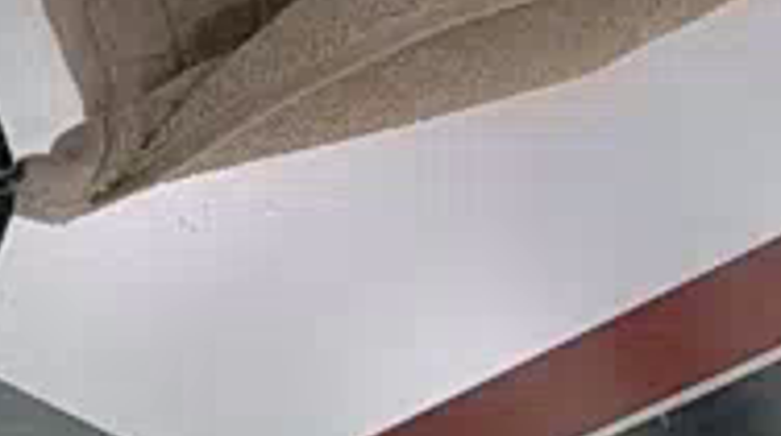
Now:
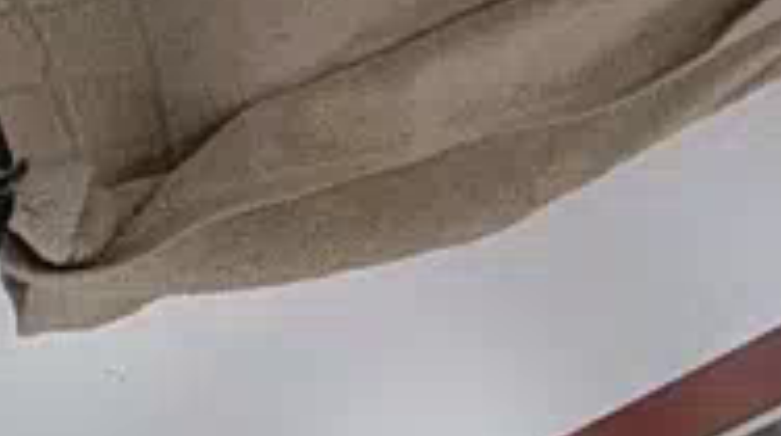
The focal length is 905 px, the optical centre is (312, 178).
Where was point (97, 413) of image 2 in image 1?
[167, 269]
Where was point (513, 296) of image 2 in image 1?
[582, 159]
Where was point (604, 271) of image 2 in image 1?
[675, 136]
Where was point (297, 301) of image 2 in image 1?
[367, 155]
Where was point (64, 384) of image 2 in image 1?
[136, 236]
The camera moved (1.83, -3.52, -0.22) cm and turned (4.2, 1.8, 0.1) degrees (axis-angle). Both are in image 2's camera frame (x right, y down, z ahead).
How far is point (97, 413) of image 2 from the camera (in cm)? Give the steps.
Same point in image 1: (167, 269)
Lens distortion: small
Corrected for the turn = (167, 269) rotated by (-4.2, -1.8, -0.1) degrees = (136, 338)
Parallax in y = 338 − 413 = -75 px
Pixels from centre = 338 − 178 = 160 px
Depth = (focal length × move down − pixels from centre × move ahead) ÷ parallax = (905 × (-3.52) − 160 × (-0.22)) ÷ (-75) = (-3185.6 − (-35.2)) ÷ (-75) = -3150.4 ÷ (-75) = 42.0 cm
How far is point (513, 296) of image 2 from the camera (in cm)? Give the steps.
Same point in image 1: (582, 159)
Lens distortion: small
Corrected for the turn = (582, 159) rotated by (-4.2, -1.8, -0.1) degrees = (552, 225)
Parallax in y = 225 − 296 = -71 px
Pixels from centre = 225 − 178 = 47 px
Depth = (focal length × move down − pixels from centre × move ahead) ÷ parallax = (905 × (-3.52) − 47 × (-0.22)) ÷ (-71) = (-3185.6 − (-10.34)) ÷ (-71) = -3175.26 ÷ (-71) = 44.7 cm
